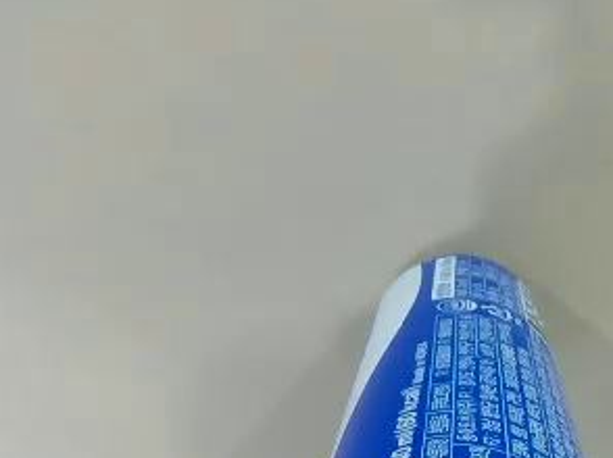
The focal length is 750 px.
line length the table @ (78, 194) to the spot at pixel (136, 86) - 4.4 cm.
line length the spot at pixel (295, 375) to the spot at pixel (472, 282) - 8.1 cm.
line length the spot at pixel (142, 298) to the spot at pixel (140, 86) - 7.3 cm.
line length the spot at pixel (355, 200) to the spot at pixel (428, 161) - 2.6 cm.
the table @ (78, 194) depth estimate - 26.2 cm.
